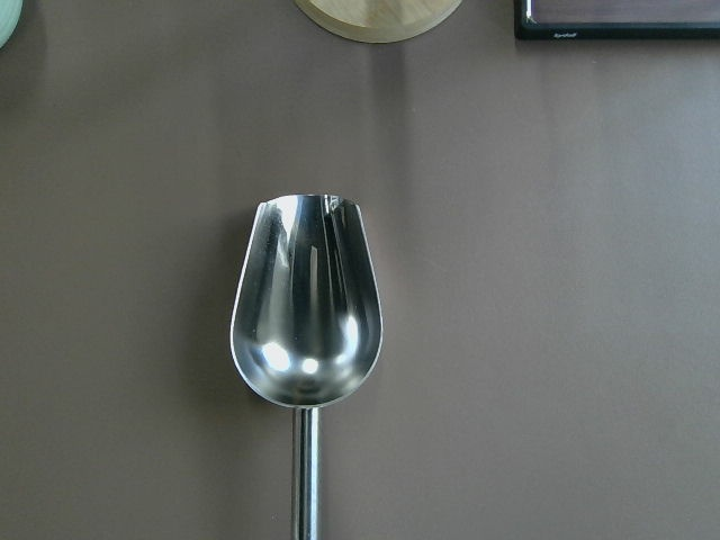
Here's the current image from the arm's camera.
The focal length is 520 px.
If I'm looking through this camera, how far away is the surface at (349, 86)?
A) 73.0 centimetres
B) 10.0 centimetres
C) 19.4 centimetres
D) 37.6 centimetres

D)

Say whether the surface at (550, 381) is located less than 20 centimetres from the camera that shot this.
A) Yes
B) No

B)

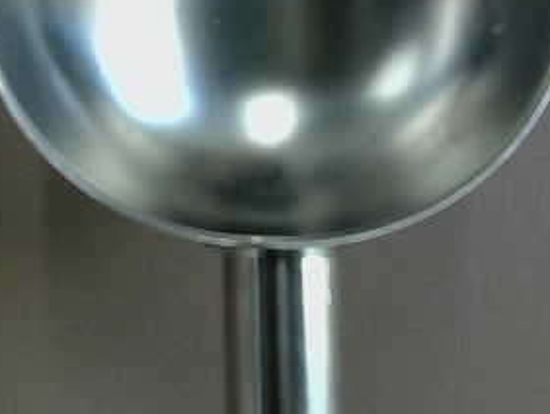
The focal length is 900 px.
If I'm looking through this camera, how far away is the surface at (316, 190)?
A) 7.7 centimetres
B) 37.8 centimetres
C) 22.2 centimetres
D) 13.1 centimetres

D)

Say whether the surface at (229, 127) is located less than 11 centimetres from the camera that shot this.
A) No
B) Yes

A)

